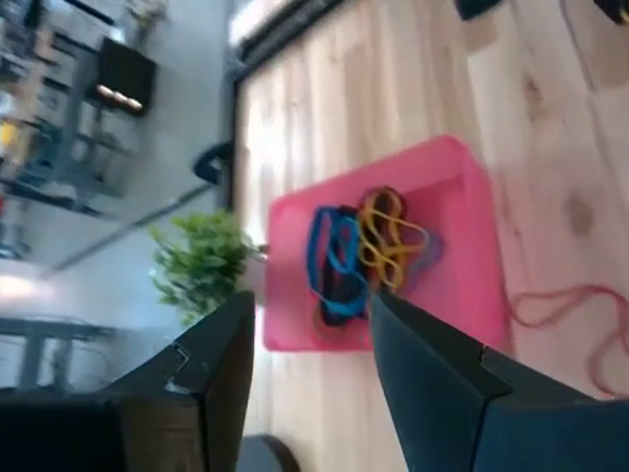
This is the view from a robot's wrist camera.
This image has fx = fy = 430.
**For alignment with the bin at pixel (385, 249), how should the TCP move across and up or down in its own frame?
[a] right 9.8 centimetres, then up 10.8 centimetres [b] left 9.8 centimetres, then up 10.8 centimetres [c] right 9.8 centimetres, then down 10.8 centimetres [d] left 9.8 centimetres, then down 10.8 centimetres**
[c] right 9.8 centimetres, then down 10.8 centimetres

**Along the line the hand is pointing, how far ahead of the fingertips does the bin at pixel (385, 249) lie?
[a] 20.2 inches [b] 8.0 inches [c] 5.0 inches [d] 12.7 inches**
[d] 12.7 inches

